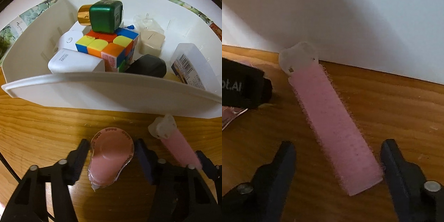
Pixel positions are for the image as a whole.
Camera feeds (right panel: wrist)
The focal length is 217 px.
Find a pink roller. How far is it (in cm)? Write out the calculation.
Location: (332, 123)
Endpoints: (310, 127), (346, 109)
Span in pixels = sqrt((346 - 310)^2 + (127 - 109)^2) = 40 px
Actual span ≈ 2.3 cm
Depth = focal length * actual span / span in pixels = 217 * 2.3 / 40 = 12.5 cm
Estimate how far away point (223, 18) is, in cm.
16.6
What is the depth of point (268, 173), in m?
0.08
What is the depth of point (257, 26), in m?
0.16
